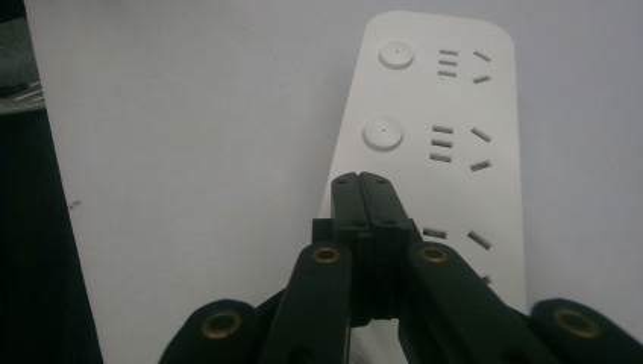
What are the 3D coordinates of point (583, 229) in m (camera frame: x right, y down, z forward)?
(0.111, 0.020, 0.139)

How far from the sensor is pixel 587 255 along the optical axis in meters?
0.134

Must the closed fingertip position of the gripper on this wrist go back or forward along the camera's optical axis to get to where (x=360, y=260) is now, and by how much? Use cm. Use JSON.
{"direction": "back", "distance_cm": 3.9}

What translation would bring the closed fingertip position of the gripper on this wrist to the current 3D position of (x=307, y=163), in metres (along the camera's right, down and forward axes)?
(-0.015, -0.015, 0.044)

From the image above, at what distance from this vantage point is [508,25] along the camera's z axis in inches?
7.81

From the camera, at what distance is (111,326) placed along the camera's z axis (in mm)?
125

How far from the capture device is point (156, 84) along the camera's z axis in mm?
182

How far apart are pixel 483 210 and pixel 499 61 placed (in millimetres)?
72

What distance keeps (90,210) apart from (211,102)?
77 millimetres

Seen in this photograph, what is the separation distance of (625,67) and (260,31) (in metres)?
0.208

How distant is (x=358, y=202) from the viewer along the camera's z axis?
84mm

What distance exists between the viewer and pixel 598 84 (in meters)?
0.176

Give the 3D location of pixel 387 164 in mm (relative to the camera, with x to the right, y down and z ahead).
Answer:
(24, -6, 119)

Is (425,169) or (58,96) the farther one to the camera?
(58,96)

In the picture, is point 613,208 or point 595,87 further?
point 595,87

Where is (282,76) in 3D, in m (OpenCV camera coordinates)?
(-0.021, -0.058, 0.182)

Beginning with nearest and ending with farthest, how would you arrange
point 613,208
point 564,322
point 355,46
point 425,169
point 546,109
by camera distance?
1. point 564,322
2. point 425,169
3. point 613,208
4. point 546,109
5. point 355,46

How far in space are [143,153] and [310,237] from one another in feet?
0.305

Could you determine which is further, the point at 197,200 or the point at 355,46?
the point at 355,46

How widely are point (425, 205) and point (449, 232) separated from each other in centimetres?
1.2

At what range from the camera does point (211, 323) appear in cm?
5.5

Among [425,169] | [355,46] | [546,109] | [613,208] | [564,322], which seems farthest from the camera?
[355,46]

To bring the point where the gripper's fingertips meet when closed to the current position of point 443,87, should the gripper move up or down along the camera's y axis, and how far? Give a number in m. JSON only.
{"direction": "up", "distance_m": 0.045}

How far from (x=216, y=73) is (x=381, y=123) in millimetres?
108

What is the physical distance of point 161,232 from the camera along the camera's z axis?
14.2cm

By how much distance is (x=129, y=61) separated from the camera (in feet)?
0.625

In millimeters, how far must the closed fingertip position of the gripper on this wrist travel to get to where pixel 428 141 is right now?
39
